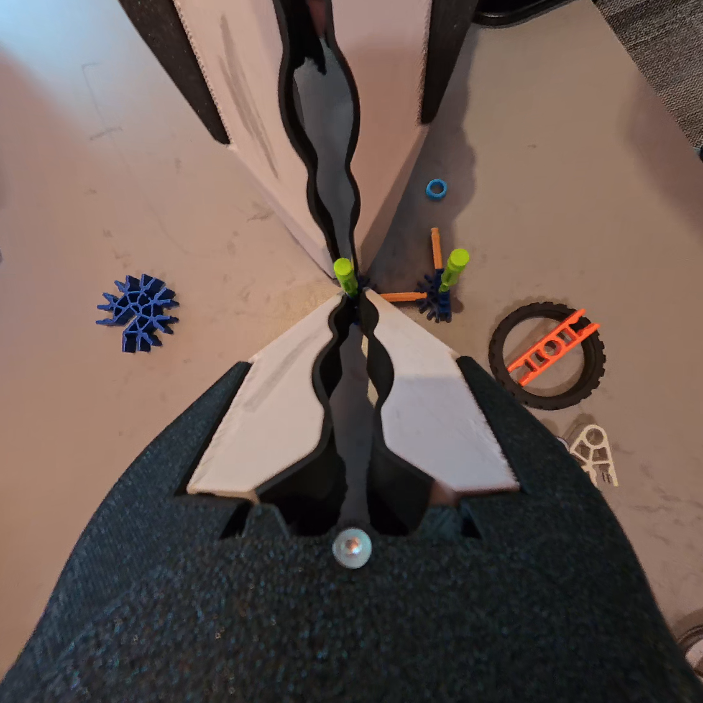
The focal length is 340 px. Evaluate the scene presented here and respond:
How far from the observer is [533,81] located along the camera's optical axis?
6.19 inches

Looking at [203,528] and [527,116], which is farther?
[527,116]

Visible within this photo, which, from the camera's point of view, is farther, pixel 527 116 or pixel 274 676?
pixel 527 116

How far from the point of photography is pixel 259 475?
0.222 feet

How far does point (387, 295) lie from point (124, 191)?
0.15 meters

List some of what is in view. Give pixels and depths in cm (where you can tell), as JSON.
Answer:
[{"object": "small blue connector", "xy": [354, 308]}, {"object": "white triangular connector", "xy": [593, 452], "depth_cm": 13.7}, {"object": "counter", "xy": [609, 235], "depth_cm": 14.6}, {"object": "upright lime-green peg", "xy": [344, 275], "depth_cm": 11.1}, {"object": "orange rod", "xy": [402, 297]}, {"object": "big blue snowflake connector", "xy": [138, 311], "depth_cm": 16.2}]

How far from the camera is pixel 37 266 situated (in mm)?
176

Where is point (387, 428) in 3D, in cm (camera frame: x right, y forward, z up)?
(0.8, 7.6, -1.7)

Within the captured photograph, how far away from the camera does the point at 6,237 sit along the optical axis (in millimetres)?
180

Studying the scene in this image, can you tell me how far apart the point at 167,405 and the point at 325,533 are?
92mm

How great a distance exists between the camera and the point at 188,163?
17.3 centimetres

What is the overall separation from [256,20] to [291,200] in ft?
0.15

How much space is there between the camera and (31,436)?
0.544 feet

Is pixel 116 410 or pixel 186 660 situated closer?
pixel 186 660

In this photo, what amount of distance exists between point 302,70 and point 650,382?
225 millimetres

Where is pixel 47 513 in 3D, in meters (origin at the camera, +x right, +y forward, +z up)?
(-0.137, 0.161, -0.072)

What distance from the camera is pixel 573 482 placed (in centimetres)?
6.5

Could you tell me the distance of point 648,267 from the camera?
14.3cm
